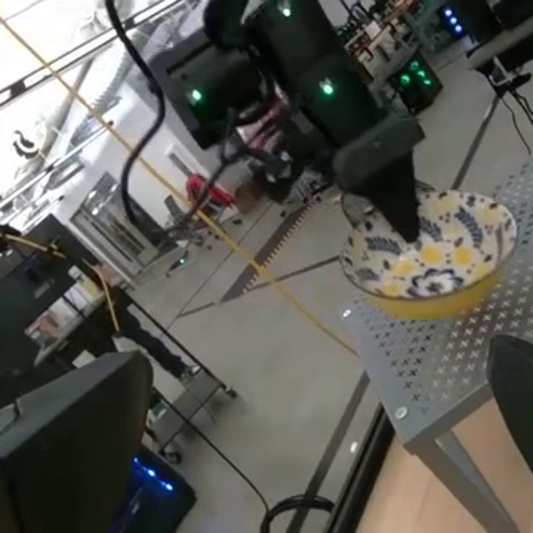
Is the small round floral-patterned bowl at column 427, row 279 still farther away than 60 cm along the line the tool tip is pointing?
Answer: no
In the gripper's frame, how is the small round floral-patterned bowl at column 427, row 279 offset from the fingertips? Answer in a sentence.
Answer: The gripper should go 10.6 cm right, 7.3 cm down and 24.1 cm forward.
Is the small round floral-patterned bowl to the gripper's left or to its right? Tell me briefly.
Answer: The small round floral-patterned bowl? right.
